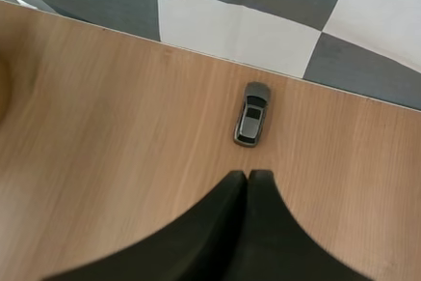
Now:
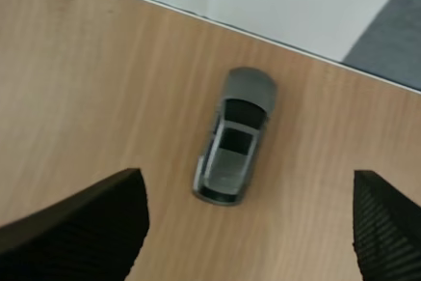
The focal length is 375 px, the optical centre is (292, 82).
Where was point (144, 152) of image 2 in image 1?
[208, 124]
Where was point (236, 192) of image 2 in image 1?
[254, 137]
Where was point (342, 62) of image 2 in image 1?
[302, 78]
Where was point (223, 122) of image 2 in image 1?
[246, 105]
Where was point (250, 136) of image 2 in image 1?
[260, 111]
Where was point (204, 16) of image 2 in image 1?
[233, 60]
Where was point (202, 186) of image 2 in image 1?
[239, 135]
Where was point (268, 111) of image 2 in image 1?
[267, 101]
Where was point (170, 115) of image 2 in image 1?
[219, 107]
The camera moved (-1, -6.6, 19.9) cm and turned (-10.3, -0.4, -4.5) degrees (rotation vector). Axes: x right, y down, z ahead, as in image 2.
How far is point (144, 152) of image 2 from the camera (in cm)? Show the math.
In image 1: (208, 124)
Lens distortion: small
With the camera's turn undone = (208, 124) rotated by (10.3, 0.4, 4.5) degrees = (211, 50)
Shift in y = 50 - 152 = -102 px
Pixels from centre = 50 - 82 = -32 px
Depth = (focal length * move down - pixels from centre * move ahead) / shift = (375 * (-6.6) - (-32) * 19.9) / (-102) = (-2475 - (-636.8)) / (-102) = -1838.2 / (-102) = 18.0 cm
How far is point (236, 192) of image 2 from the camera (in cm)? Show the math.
In image 1: (254, 137)
Lens distortion: small
With the camera's turn undone = (254, 137) rotated by (10.3, 0.4, 4.5) degrees = (255, 66)
Shift in y = 66 - 192 = -126 px
Pixels from centre = 66 - 82 = -16 px
Depth = (focal length * move down - pixels from centre * move ahead) / shift = (375 * (-6.6) - (-16) * 19.9) / (-126) = (-2475 - (-318.4)) / (-126) = -2156.6 / (-126) = 17.1 cm
